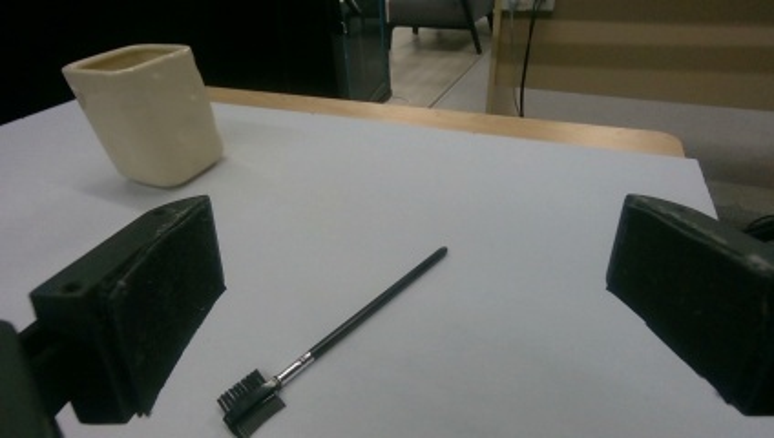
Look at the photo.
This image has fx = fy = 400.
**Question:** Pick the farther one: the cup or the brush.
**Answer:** The cup.

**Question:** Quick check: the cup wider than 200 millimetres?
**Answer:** No.

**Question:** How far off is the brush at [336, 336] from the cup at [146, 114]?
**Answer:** 246 millimetres.

